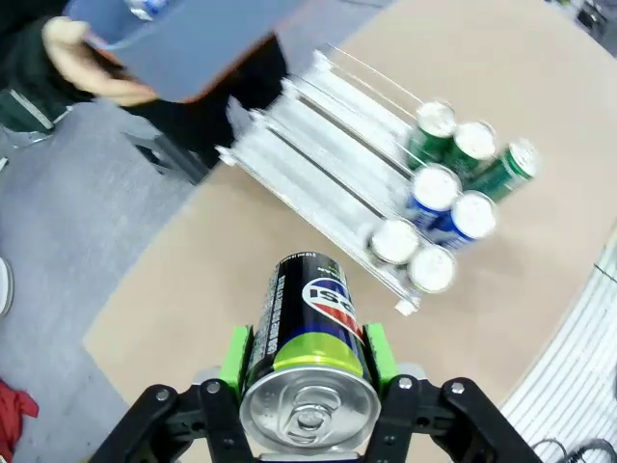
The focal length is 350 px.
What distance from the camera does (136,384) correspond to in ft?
1.651

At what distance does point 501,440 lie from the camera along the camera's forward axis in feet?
0.238

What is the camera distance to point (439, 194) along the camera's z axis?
1.171ft

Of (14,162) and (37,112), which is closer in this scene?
(37,112)

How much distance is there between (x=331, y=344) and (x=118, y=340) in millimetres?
551

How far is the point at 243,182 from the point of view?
54.0 centimetres

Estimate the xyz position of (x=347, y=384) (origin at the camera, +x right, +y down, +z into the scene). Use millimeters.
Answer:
(12, 48, 103)

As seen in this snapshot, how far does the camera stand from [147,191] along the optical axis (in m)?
1.556

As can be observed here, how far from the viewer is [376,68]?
54.8 cm

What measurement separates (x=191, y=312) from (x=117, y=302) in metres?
0.152

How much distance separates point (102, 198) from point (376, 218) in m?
1.613

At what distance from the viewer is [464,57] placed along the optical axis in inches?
20.97

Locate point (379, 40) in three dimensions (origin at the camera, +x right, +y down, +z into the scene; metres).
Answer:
(0.127, -0.353, 0.559)

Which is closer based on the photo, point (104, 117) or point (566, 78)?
point (566, 78)

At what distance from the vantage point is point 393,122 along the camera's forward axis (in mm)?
521

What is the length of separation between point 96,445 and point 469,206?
6.565 feet

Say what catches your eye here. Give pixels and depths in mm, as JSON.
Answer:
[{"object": "slim black-and-green drink can", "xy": [308, 307], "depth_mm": 135}]

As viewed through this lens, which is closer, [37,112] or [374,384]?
[374,384]
